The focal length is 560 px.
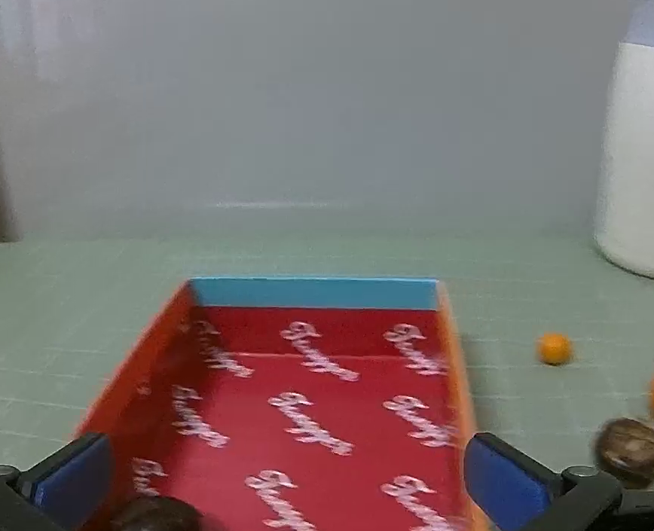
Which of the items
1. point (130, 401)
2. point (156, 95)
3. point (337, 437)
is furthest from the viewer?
point (156, 95)

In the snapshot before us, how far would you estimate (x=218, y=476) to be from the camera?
27.6 cm

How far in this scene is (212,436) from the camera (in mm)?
305

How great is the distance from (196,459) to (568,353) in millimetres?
250

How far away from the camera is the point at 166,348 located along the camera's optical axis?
12.77 inches

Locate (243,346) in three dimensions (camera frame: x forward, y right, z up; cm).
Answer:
(38.2, -5.7, -5.5)

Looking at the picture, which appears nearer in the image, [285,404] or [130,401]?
[130,401]

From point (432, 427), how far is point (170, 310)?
171 mm

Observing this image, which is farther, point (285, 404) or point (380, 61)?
point (380, 61)

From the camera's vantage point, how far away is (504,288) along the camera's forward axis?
0.47 metres

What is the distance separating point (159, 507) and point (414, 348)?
8.11 inches

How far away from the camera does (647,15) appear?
1.316 ft

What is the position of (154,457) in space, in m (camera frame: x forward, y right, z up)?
(0.288, -0.095, -0.106)

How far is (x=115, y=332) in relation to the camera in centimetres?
41.8

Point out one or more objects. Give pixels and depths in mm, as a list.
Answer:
- glossy grey wall (329, 47): 555 mm

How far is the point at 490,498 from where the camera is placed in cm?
12.0

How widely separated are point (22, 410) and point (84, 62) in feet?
1.43

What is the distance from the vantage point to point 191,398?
0.34m
